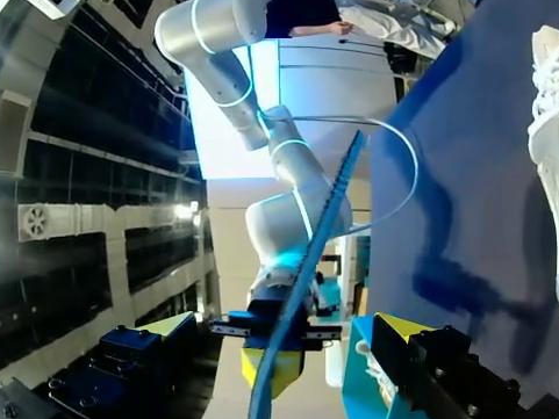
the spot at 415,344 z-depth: 7 centimetres
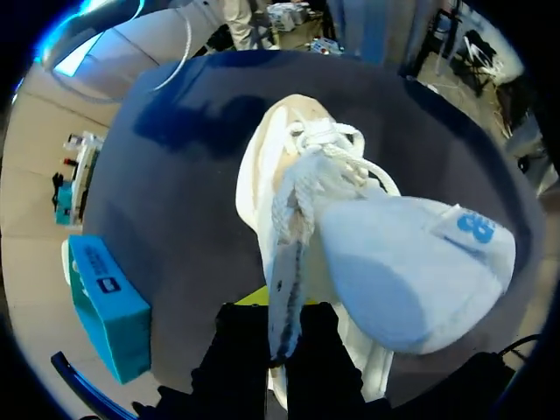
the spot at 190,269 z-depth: 29 centimetres
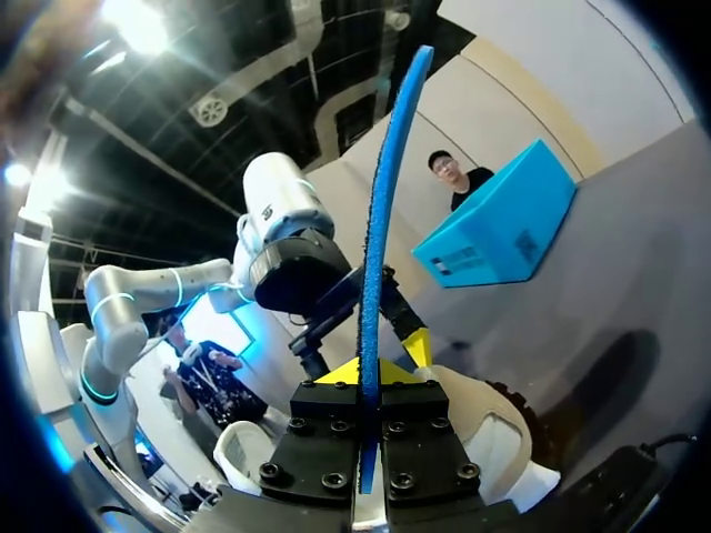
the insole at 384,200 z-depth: 8 centimetres
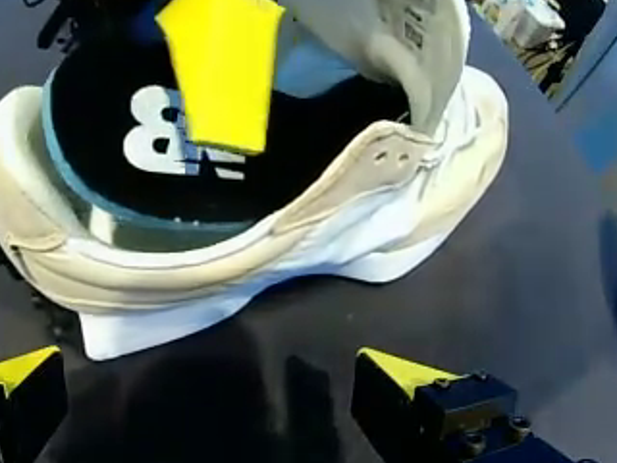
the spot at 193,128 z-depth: 8 centimetres
